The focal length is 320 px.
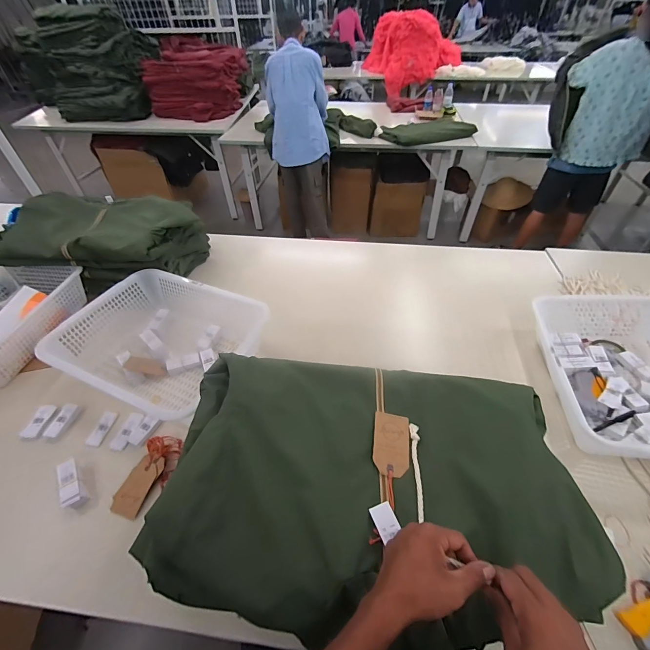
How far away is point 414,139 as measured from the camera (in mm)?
2148

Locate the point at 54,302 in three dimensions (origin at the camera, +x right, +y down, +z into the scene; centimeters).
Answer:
(-77.7, -6.4, 92.9)

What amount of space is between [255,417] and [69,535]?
0.462 metres

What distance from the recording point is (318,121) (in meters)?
2.053

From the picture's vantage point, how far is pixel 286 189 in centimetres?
231.0

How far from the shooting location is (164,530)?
412 millimetres

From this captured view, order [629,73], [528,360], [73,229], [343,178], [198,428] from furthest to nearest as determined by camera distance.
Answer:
[343,178]
[629,73]
[73,229]
[528,360]
[198,428]

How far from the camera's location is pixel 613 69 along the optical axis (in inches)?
62.91

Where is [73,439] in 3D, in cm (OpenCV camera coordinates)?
(-57.1, 26.1, 73.3)

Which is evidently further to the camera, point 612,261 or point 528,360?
point 612,261

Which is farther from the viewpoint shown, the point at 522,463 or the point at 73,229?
the point at 73,229

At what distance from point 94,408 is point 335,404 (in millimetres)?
630

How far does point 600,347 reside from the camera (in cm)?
85.5

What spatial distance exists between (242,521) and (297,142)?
2.138m

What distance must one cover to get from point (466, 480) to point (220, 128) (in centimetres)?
263.5

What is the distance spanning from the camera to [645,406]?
734 millimetres

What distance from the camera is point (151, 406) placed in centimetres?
70.6

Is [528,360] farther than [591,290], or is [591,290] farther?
[591,290]

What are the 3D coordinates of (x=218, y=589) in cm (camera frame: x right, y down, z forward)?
(-13.1, 32.6, 39.9)

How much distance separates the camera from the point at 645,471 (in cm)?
67.7

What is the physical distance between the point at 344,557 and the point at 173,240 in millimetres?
974

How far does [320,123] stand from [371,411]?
2.071 meters

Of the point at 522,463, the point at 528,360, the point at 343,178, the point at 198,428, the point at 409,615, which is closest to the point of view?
the point at 409,615
